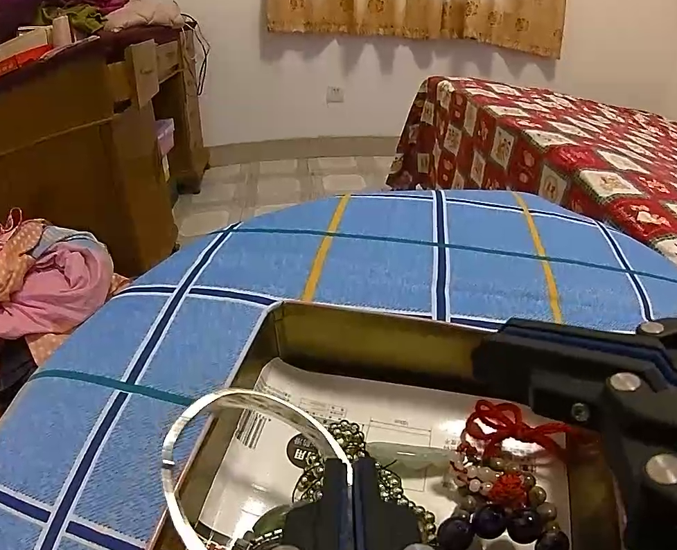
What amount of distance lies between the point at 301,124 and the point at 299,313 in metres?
2.062

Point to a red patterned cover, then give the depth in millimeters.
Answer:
(651, 181), 527 millimeters

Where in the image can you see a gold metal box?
(382,338)

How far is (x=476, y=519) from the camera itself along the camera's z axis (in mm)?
126

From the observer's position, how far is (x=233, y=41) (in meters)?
1.774

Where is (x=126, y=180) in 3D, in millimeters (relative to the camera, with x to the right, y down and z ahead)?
(-536, -264, 985)

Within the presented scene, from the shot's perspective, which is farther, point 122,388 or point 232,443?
point 122,388

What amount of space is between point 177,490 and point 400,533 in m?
0.075

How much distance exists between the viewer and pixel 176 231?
1403mm

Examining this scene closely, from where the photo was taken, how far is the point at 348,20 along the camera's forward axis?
5.678ft

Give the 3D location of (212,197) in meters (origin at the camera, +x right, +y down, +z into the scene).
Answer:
(-0.548, -0.358, 1.808)

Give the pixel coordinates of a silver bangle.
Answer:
(181, 438)

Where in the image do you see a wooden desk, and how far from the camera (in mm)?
(63, 147), 865 mm

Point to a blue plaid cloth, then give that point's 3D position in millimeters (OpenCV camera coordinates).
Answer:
[409,257], at (47, -12, 284)

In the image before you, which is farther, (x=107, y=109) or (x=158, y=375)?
(x=107, y=109)

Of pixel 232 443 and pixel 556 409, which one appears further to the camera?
pixel 232 443

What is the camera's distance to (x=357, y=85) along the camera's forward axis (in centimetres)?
199.4

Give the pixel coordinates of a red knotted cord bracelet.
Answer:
(505, 422)

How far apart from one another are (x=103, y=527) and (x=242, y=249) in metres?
0.200

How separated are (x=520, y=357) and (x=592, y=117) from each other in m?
1.174

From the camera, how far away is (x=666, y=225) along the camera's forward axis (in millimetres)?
419

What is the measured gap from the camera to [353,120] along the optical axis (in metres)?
2.105

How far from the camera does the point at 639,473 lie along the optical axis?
0.049m
